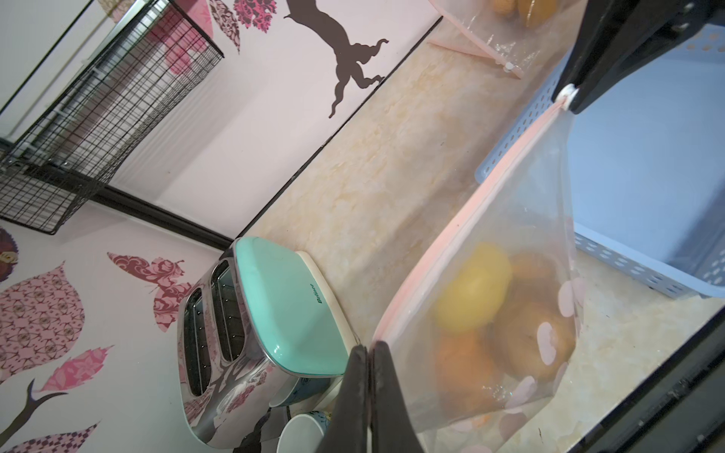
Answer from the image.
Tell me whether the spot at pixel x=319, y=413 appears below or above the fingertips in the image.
below

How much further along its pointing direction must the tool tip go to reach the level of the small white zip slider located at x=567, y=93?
134 millimeters

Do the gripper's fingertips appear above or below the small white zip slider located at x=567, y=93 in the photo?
below

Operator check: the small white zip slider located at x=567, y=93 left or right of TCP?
right

